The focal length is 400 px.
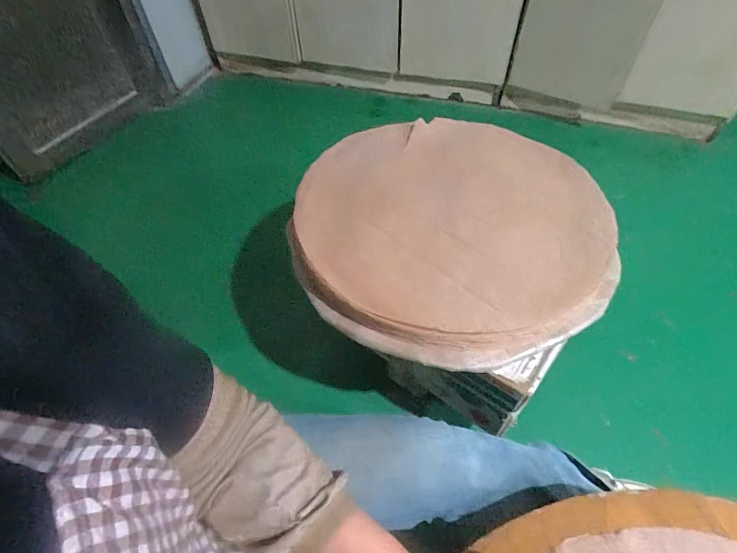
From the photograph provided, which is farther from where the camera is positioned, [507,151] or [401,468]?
[507,151]

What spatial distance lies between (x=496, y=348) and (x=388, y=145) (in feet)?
1.442

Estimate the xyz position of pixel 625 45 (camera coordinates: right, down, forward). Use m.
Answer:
(0.787, -0.704, 1.210)

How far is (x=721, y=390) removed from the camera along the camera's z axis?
103.9 centimetres

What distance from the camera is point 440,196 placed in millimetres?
715

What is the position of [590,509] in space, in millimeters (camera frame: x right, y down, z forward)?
(239, 251, 426)

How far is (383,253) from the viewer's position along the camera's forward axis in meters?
0.637

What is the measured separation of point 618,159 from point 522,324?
3.721ft

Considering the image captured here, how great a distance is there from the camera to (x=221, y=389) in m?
0.324

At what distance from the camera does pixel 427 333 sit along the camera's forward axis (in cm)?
56.9

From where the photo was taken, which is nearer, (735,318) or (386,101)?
(735,318)

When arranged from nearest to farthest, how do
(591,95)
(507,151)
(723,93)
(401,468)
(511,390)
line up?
(401,468) → (511,390) → (507,151) → (723,93) → (591,95)

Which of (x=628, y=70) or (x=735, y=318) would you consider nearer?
(x=735, y=318)

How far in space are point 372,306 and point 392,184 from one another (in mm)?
254

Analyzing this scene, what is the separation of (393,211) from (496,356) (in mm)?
294

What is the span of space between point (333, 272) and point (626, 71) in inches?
49.48

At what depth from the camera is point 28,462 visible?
0.598 feet

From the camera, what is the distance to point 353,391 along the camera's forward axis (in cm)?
85.4

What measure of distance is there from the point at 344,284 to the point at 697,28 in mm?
1312

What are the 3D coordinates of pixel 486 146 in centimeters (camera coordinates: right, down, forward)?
(23.1, -25.3, 77.3)

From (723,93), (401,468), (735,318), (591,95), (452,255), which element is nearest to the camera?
(401,468)

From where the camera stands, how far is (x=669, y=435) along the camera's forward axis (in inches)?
43.34

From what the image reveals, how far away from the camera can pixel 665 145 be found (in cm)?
130.0
